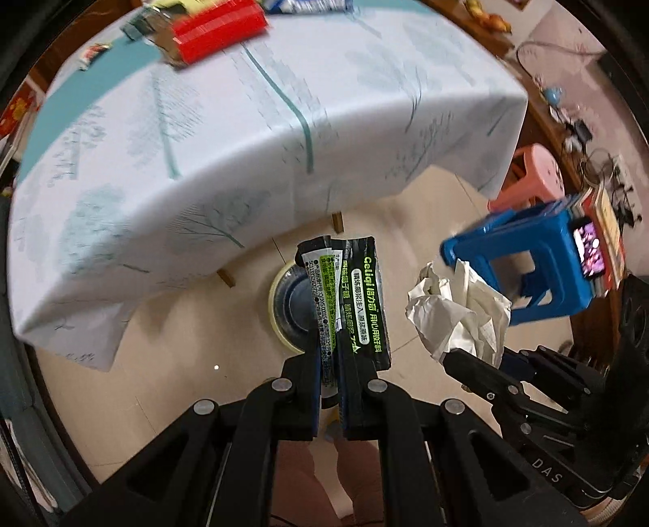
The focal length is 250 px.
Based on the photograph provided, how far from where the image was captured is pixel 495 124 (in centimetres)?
24.7

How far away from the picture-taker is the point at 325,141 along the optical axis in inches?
6.35

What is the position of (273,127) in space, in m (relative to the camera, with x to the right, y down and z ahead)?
(-0.030, -0.090, 0.133)

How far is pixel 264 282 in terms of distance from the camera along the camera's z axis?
776 millimetres

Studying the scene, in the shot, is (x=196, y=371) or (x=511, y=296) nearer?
(x=196, y=371)

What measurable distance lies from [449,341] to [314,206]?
211mm

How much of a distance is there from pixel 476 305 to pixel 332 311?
0.090 m

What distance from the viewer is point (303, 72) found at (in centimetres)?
14.0

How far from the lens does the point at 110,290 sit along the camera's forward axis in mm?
184

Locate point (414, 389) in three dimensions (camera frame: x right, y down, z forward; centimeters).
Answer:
(32.0, 40.6, 76.8)

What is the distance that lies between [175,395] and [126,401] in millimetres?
272

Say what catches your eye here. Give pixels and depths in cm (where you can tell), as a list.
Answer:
- pink stool [531,174]
- red box [214,30]
- crumpled paper [463,312]: 12.3 cm
- blue stool [539,259]
- round trash bin [290,307]

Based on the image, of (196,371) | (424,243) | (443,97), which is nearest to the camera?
(443,97)

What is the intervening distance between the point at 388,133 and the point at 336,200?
12.2 cm

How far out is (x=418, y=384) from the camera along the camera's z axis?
0.772 meters

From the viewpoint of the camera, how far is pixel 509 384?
0.089 m

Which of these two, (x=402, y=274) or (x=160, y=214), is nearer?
(x=160, y=214)

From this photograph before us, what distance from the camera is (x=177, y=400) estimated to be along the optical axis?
27.15 inches
